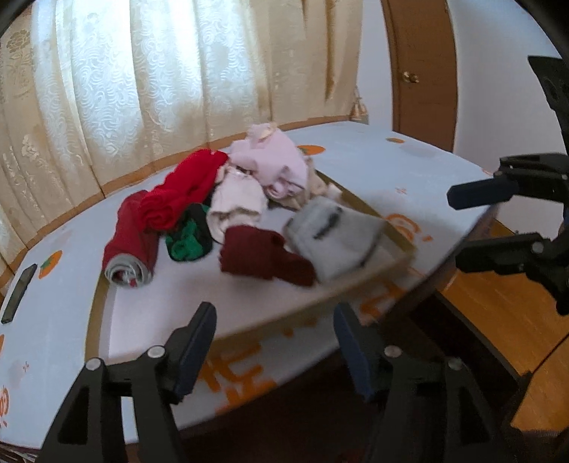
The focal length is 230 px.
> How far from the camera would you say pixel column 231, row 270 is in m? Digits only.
0.196
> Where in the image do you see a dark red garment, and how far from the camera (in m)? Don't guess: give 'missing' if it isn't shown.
column 262, row 258, 0.189 m
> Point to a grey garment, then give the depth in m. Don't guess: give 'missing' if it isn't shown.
column 333, row 239, 0.203 m
